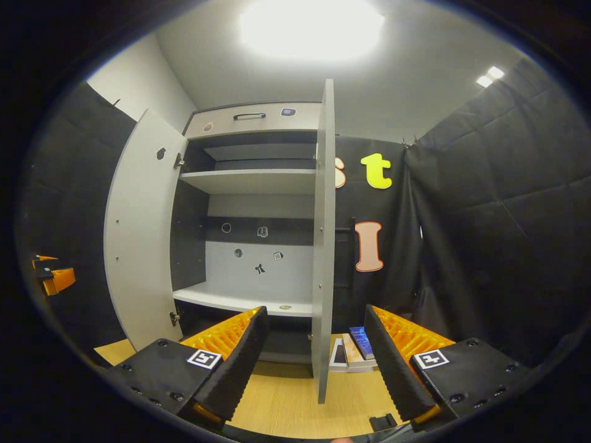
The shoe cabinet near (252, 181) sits 63.5 cm from the camera.
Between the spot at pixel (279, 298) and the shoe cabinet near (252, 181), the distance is 46.4 cm.
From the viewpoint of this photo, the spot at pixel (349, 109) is 136.3 cm away.
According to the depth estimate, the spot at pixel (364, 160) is 115.5 cm from the camera.
